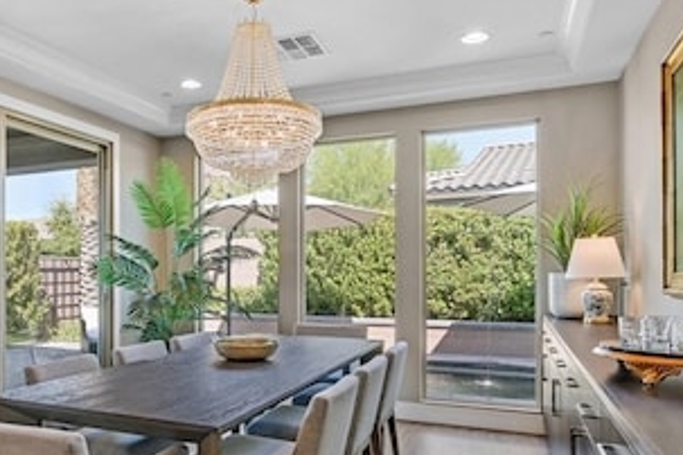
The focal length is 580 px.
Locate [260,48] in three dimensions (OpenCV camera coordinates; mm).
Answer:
(-482, -980, 3247)

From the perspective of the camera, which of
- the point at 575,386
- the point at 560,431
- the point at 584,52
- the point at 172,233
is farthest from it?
the point at 172,233

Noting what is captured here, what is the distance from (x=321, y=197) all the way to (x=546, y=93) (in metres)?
1.96

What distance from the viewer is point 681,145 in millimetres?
2879

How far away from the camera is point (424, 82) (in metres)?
4.81

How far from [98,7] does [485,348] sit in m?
3.81

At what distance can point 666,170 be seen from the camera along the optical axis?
10.3 feet

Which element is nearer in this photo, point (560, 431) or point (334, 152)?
point (560, 431)

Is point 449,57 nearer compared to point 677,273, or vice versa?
point 677,273

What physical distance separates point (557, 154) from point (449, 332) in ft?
5.30

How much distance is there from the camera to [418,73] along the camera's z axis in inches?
189

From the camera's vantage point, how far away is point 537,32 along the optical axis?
13.6 feet

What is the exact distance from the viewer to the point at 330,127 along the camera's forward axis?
17.5 ft

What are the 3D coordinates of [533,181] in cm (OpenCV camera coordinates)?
(145, -34, 496)

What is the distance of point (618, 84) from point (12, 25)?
14.0ft

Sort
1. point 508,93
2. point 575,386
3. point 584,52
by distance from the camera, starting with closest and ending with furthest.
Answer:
point 575,386, point 584,52, point 508,93

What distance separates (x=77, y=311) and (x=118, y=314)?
1.55ft

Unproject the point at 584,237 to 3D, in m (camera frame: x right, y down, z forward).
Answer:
(1.46, 0.09, 3.93)

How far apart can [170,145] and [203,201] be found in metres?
0.75

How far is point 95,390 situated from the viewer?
6.91ft

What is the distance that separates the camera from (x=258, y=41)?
3242 millimetres

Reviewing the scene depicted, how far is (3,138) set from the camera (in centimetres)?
390
